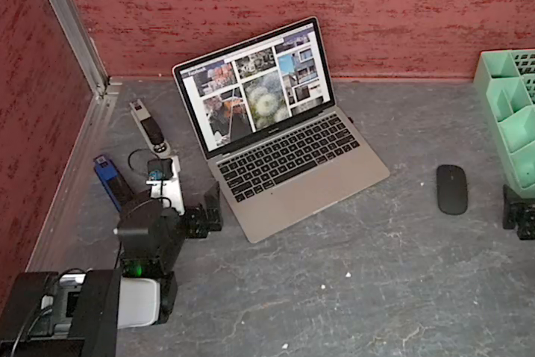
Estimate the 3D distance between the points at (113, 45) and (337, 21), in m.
0.50
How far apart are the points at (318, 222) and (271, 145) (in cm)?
20.1
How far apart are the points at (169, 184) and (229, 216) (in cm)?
21.6
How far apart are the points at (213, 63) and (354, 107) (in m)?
0.33
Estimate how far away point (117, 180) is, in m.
1.02
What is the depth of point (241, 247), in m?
0.97
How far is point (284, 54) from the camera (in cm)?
107.6
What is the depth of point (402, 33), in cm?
116.9
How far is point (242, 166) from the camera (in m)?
1.07
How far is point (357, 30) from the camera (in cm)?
117.2
